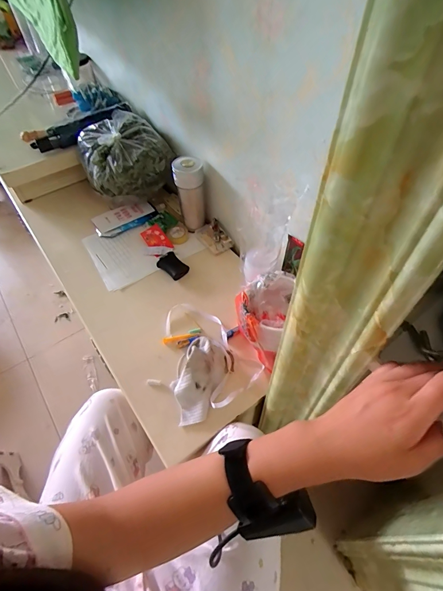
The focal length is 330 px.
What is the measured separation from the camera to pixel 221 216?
83.9cm

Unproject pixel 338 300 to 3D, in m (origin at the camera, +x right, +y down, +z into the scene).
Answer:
(0.106, 0.005, 0.294)

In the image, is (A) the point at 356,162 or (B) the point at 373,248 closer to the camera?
(A) the point at 356,162

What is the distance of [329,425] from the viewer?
0.920 ft

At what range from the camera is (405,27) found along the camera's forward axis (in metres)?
0.146

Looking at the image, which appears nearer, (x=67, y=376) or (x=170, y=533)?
(x=170, y=533)

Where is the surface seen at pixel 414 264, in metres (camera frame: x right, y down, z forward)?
(0.127, -0.020, 0.214)

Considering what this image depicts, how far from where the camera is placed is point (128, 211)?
0.916 m

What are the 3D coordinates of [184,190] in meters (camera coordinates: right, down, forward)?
(-0.088, -0.250, 0.777)

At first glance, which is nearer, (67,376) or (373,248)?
(373,248)

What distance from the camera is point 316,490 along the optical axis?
76.6 centimetres

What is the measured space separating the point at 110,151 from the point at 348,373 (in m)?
0.735

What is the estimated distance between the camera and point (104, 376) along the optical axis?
954 millimetres

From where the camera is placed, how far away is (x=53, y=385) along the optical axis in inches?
37.10

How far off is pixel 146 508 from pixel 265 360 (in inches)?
14.51

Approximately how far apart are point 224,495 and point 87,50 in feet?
3.559

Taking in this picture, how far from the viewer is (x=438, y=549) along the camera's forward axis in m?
0.367

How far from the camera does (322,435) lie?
0.275 metres

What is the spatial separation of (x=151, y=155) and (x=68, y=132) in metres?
0.236

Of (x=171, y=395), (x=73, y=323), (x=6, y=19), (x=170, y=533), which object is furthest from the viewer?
(x=6, y=19)

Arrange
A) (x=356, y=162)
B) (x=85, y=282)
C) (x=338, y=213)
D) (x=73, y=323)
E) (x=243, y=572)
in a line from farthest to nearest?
1. (x=73, y=323)
2. (x=85, y=282)
3. (x=243, y=572)
4. (x=338, y=213)
5. (x=356, y=162)

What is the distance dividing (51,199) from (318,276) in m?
0.989

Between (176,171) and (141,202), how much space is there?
210mm
